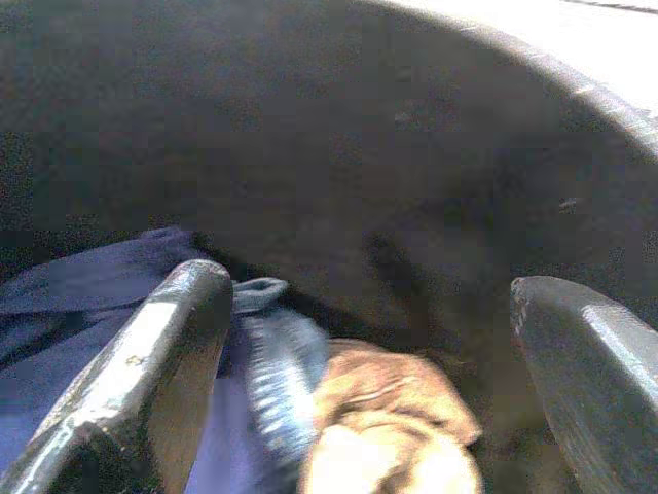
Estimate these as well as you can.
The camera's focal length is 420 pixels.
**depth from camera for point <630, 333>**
Depth: 68mm.

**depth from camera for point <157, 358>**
Depth: 63mm.

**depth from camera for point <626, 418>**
Depth: 61mm.

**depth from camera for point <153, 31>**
Depth: 178mm.

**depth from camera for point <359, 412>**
Depth: 184mm.

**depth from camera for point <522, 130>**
Depth: 132mm.

